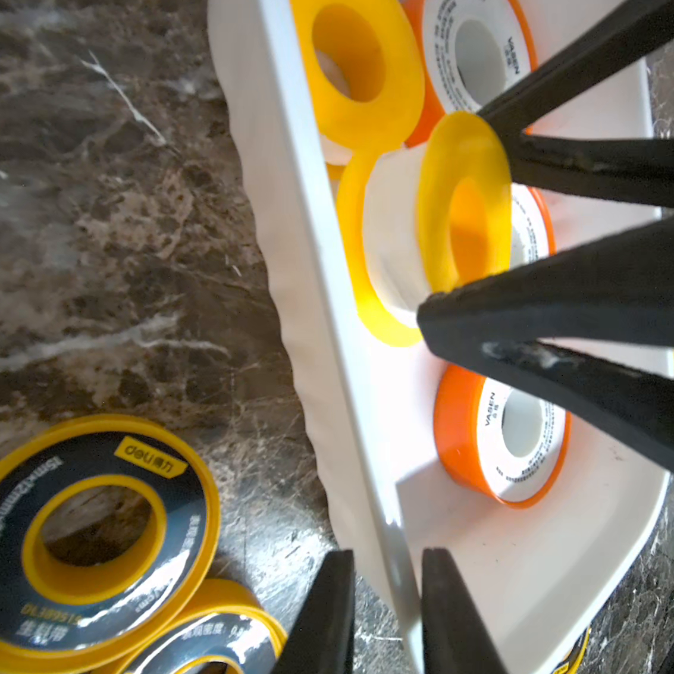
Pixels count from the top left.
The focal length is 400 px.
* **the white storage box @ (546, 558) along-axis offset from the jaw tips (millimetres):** 42
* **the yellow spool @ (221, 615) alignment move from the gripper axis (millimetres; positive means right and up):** [-48, -31]
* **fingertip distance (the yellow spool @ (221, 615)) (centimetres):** 5.7
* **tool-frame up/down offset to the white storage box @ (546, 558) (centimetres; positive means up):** -5.5
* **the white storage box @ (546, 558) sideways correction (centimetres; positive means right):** 6.4
